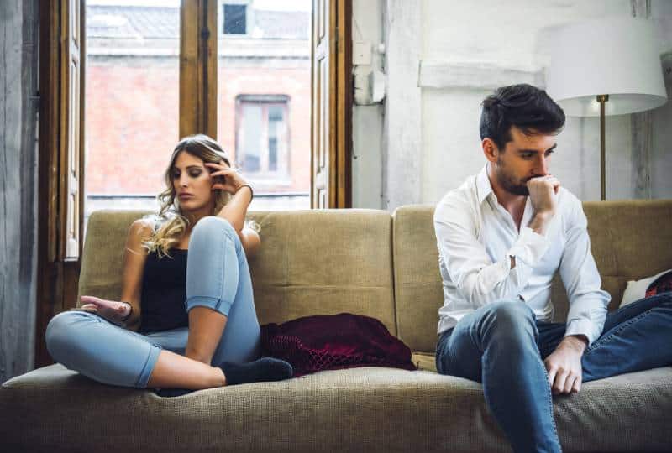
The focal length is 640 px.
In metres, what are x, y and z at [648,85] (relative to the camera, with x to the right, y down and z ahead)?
(1.24, -0.56, 2.55)

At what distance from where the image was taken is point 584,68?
2564 millimetres

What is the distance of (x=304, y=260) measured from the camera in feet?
7.04

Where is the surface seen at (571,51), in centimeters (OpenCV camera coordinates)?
(95, -71, 260)

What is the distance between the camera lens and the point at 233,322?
1.66m

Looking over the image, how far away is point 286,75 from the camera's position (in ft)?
35.7

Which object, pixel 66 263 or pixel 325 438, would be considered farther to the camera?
pixel 66 263

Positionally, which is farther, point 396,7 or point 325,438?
point 396,7

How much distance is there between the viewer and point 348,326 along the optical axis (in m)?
1.83

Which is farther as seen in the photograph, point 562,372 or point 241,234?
point 241,234

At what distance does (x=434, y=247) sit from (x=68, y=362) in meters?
1.19

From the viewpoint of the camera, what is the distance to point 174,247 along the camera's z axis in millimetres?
1983

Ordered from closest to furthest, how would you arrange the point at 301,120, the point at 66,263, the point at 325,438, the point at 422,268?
the point at 325,438, the point at 422,268, the point at 66,263, the point at 301,120

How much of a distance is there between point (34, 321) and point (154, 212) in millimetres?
1007

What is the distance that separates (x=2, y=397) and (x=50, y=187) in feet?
4.75

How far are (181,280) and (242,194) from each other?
338 mm

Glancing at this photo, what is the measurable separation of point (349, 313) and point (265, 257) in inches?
14.1

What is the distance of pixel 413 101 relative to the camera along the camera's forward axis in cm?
291

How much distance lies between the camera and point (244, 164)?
1068 centimetres

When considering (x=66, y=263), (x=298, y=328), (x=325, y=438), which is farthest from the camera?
(x=66, y=263)

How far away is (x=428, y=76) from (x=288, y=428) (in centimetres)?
193

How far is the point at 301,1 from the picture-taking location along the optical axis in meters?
4.37

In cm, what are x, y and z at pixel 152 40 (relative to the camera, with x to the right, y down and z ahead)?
(-298, -302, 1042)
